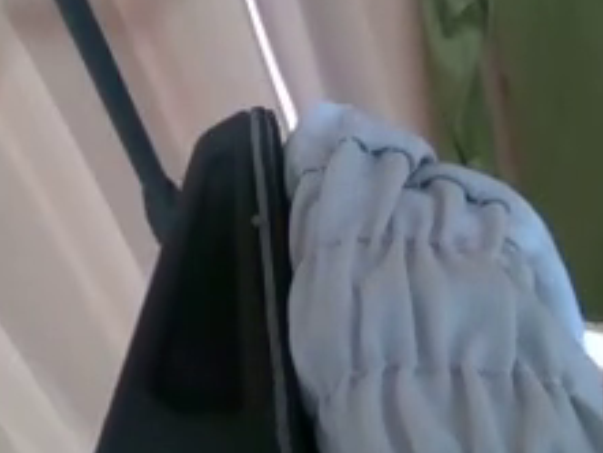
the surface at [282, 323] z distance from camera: 0.092 m
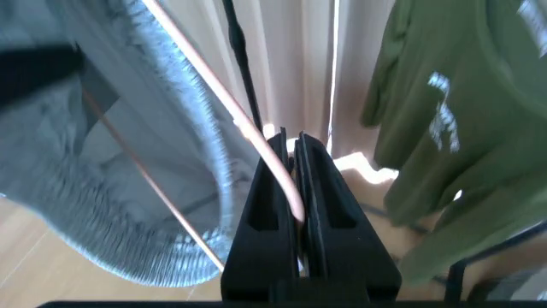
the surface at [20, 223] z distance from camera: 1.355 m
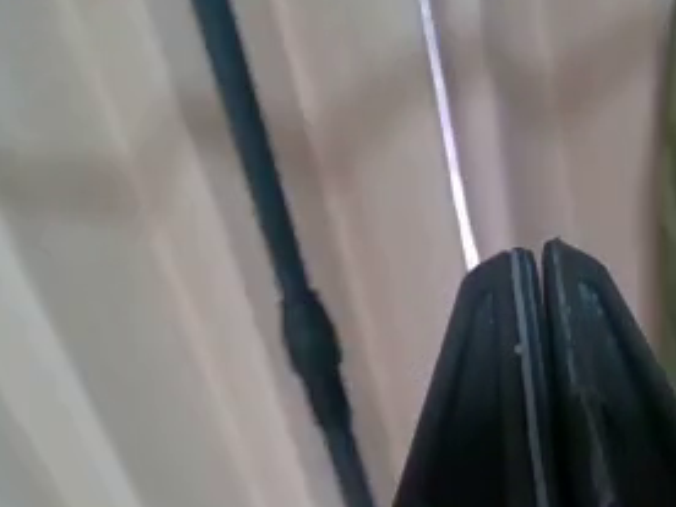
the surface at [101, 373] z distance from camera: 0.819 m
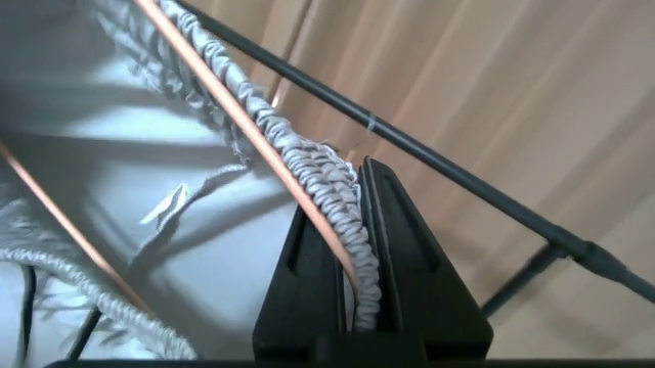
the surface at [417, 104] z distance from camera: 0.706 m
